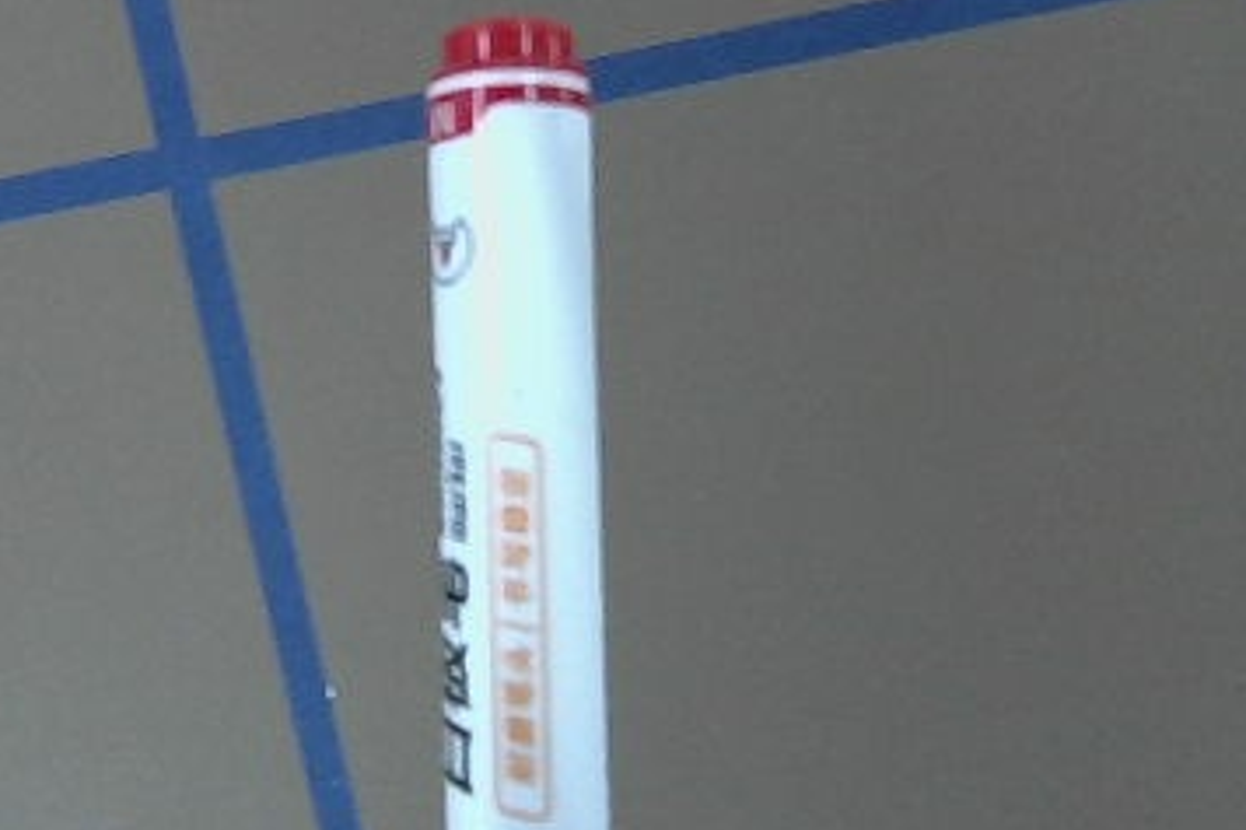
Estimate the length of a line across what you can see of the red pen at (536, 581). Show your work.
True span ≈ 1.4 cm
Opposite edges: (445, 585), (603, 579)
Span in the image = √((603 - 445)² + (585 - 579)²) = 158 px
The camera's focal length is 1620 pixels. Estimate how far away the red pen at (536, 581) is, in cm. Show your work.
Distance = focal length · true span / span in the image = 1620 · 1.4 / 158 = 14.4 cm
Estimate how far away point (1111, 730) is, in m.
0.360
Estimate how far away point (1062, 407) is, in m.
0.352
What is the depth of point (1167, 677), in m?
0.358
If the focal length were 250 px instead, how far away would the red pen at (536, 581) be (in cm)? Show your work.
Distance = focal length · true span / span in the image = 250 · 1.4 / 158 = 2.2 cm
